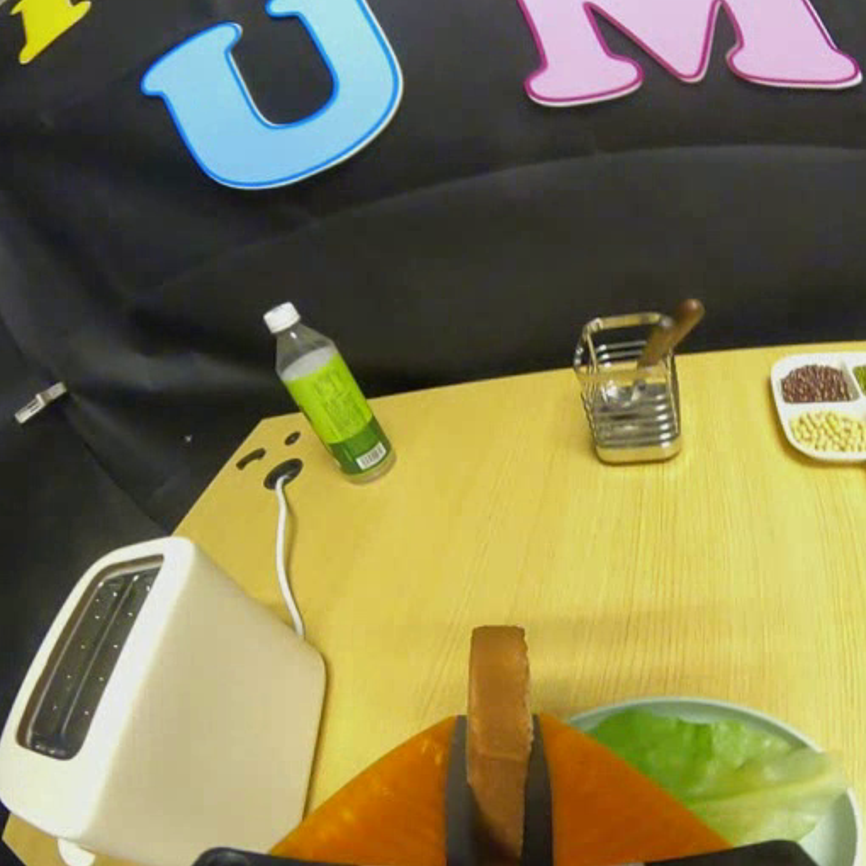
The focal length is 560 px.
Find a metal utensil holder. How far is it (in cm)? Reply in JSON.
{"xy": [629, 391], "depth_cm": 42.1}
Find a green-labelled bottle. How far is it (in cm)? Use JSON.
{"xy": [330, 394], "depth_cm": 50.7}
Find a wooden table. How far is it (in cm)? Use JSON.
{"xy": [761, 578], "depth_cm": 33.4}
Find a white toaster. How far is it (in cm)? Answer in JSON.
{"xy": [158, 705], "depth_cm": 20.0}
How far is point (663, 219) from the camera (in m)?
0.502
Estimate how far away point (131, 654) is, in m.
0.200
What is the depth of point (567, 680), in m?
0.321
